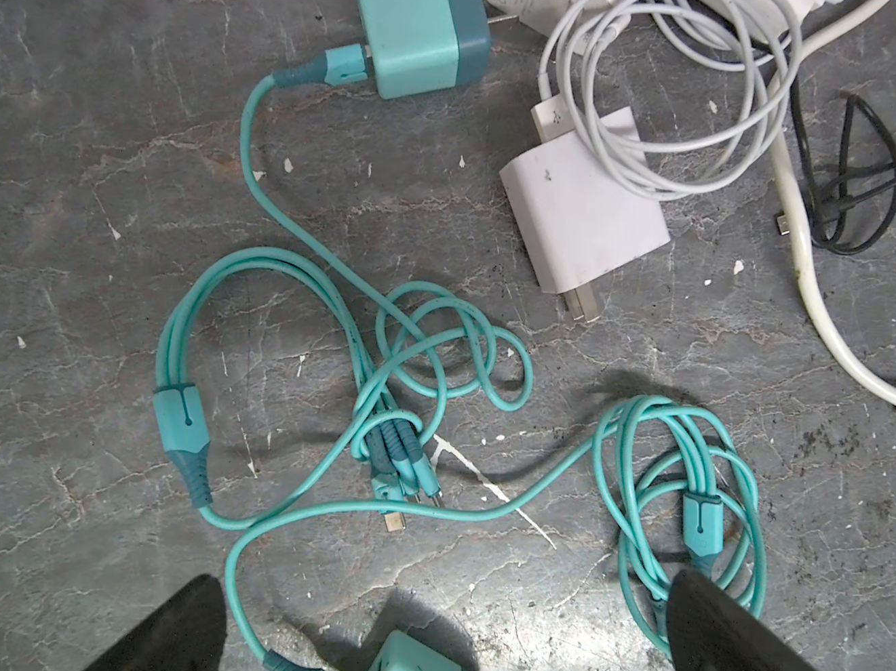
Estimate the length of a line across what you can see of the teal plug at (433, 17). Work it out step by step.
True size ≈ 4.5 cm
Opposite edges: (366, 31), (483, 8)
Size in pixels = √((483 - 366)² + (31 - 8)²) = 119 px
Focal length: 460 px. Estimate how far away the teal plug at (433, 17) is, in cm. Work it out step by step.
Distance = focal length × true size / size in pixels = 460 × 4.5 / 119 = 17.4 cm
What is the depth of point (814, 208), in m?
0.194
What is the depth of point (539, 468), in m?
0.199
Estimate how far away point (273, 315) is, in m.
0.189
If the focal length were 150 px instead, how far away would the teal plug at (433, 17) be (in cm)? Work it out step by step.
Distance = focal length × true size / size in pixels = 150 × 4.5 / 119 = 5.7 cm
